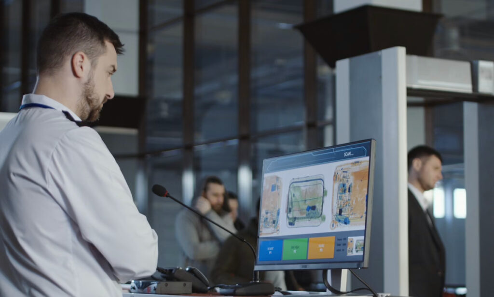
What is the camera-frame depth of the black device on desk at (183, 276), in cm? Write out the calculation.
Opposite edges: (157, 267), (208, 290)
Real size parallel to the image plane ~ 18.6 cm
Size in the image = sqrt((208 - 157)**2 + (290 - 267)**2) = 56 px
Focal length ~ 730 px
Distance = focal length * real size / size in the image = 730 * 18.6 / 56 = 242.5 cm
